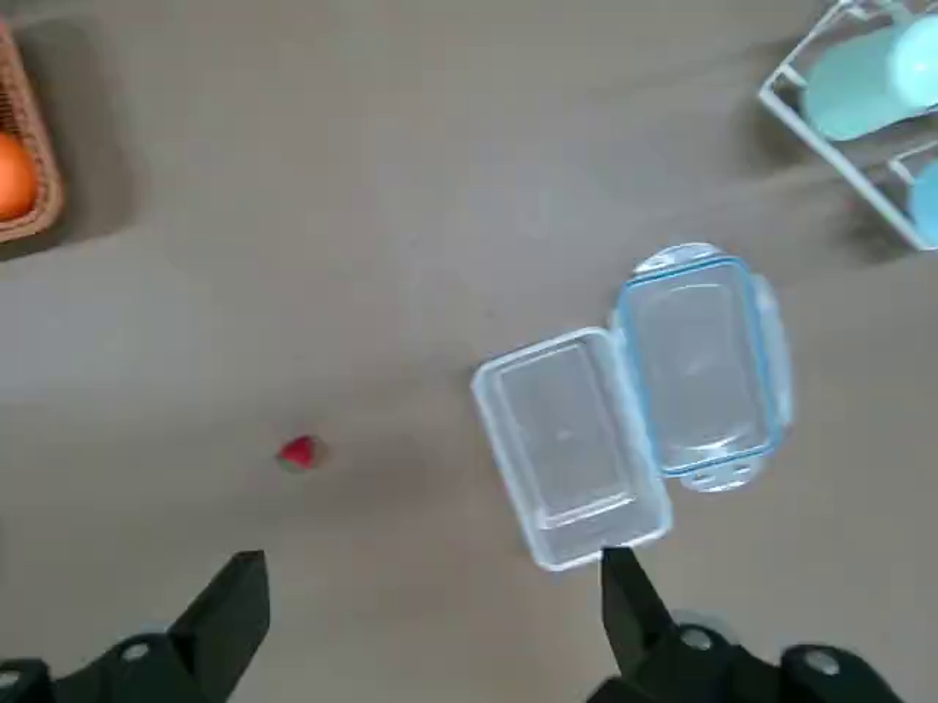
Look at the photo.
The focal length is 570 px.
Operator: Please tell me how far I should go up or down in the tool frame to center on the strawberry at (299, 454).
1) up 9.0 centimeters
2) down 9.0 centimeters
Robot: 2
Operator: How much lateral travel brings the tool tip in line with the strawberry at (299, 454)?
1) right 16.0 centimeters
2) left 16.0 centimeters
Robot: 2
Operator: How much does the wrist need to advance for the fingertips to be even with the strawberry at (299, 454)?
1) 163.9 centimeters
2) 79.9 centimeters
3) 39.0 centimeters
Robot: 3
